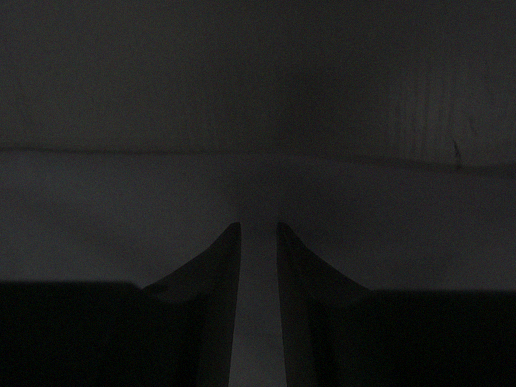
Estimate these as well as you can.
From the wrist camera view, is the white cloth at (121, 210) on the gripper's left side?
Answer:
Yes
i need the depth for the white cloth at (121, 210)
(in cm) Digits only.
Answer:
17.8
